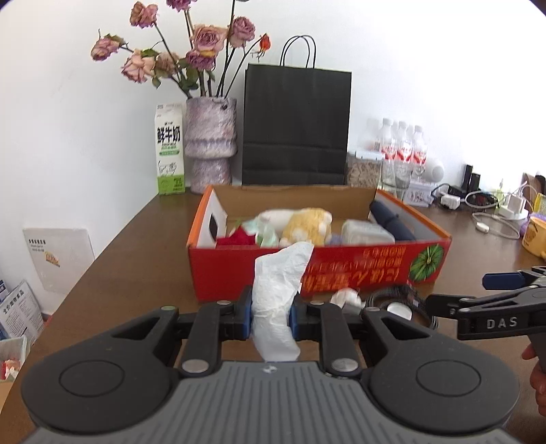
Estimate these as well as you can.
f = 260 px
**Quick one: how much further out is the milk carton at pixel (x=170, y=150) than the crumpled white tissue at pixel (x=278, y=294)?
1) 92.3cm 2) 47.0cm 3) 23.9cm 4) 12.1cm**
2

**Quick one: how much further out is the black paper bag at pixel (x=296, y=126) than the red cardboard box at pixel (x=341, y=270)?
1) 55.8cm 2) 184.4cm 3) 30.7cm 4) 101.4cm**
3

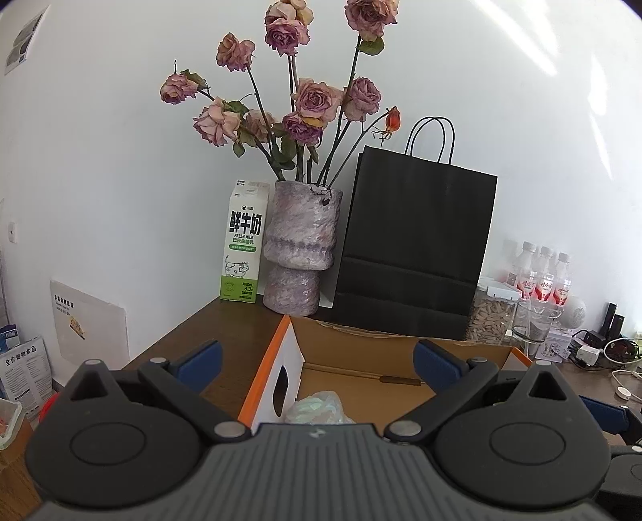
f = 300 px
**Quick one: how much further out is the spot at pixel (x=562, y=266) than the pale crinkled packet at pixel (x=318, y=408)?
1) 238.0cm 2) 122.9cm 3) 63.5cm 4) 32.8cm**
4

